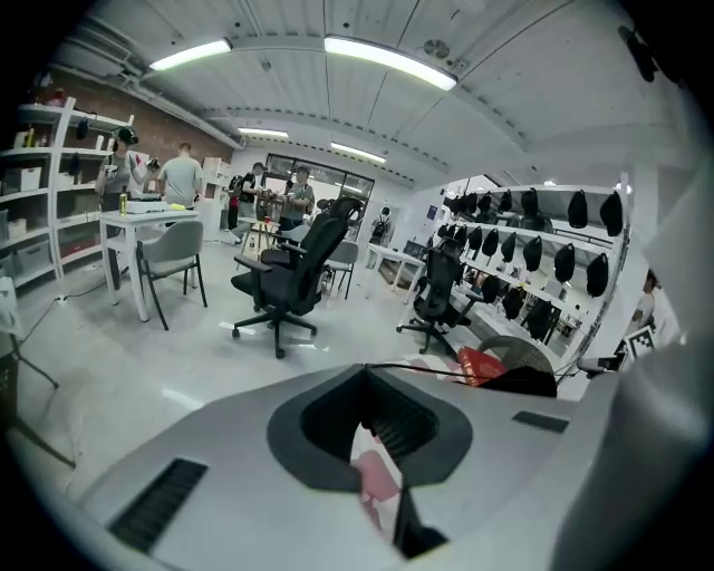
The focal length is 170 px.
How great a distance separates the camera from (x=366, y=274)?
148.11 inches

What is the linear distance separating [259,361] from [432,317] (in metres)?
1.51

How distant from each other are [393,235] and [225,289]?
425.9cm

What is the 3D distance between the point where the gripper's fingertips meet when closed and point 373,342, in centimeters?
155.8

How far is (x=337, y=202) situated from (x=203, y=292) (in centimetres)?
140.7

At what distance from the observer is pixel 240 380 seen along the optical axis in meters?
0.81

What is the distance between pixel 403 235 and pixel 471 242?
3.28 m

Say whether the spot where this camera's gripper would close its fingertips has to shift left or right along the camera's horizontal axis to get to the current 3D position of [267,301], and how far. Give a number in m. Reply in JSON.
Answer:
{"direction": "left", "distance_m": 0.595}

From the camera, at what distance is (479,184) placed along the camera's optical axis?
5024 mm

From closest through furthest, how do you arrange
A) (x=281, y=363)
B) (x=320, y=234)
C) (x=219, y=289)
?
(x=320, y=234)
(x=281, y=363)
(x=219, y=289)

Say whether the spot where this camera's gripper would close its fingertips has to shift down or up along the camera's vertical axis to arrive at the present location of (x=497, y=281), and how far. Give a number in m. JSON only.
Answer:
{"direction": "up", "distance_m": 0.063}

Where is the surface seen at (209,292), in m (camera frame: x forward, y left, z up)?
(1.408, 1.586, -0.105)

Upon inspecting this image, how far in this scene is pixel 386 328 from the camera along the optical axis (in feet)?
6.21

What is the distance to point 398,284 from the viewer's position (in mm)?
3530

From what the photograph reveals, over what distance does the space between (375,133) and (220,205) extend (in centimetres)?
438.0

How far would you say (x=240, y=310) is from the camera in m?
1.37

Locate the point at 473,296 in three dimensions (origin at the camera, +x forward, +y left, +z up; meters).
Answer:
(1.396, -1.048, -0.125)

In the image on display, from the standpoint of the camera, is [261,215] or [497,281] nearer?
[497,281]

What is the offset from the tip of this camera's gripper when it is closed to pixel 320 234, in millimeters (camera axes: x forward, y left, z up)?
(716, 213, 298)

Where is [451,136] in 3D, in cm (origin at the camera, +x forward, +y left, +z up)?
(199.3, -144.7, 235.0)

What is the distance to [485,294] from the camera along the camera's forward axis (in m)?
1.29

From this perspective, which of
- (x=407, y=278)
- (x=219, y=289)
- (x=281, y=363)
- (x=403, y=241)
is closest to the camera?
(x=281, y=363)

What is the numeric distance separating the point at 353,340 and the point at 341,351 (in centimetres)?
20.4

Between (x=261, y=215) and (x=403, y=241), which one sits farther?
(x=403, y=241)

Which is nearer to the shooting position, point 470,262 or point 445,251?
point 445,251

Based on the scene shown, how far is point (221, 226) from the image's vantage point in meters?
3.80

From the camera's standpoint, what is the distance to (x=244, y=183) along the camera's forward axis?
8.124ft
